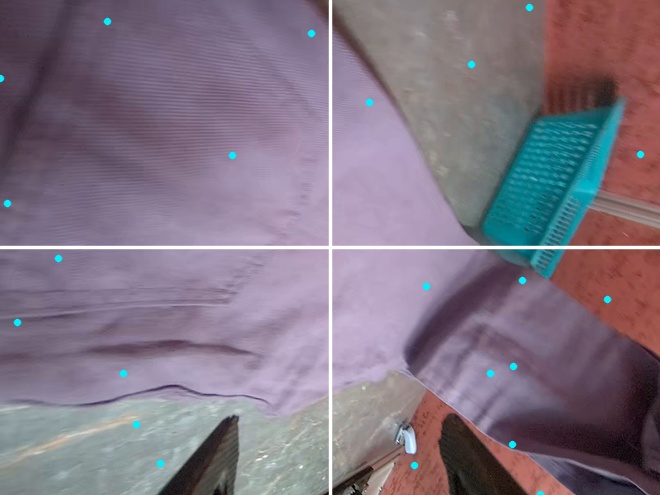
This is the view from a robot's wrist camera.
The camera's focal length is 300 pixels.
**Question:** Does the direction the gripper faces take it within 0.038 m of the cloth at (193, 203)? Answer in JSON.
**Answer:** {"value": false}

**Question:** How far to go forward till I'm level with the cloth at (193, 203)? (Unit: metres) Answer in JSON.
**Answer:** {"value_m": 0.087}

